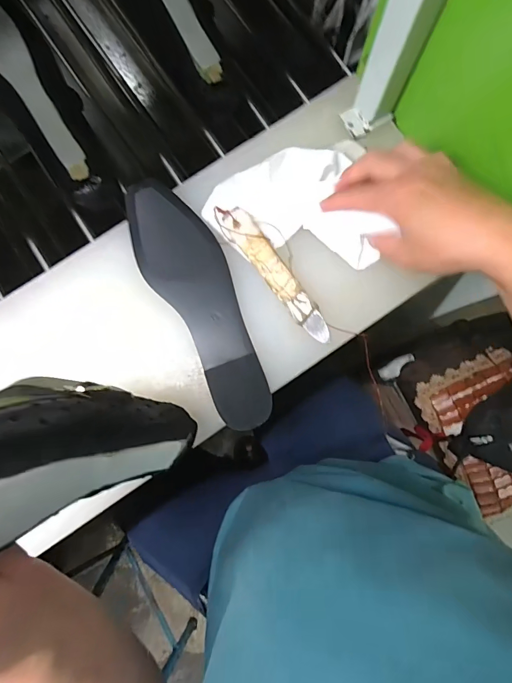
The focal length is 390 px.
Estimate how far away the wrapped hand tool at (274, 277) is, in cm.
40.0
